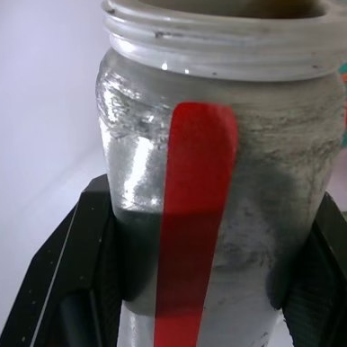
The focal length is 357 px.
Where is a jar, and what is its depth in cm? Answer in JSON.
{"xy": [264, 163], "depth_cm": 5.7}
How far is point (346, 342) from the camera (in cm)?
6.3
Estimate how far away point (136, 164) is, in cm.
6.1
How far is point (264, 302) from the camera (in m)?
0.075
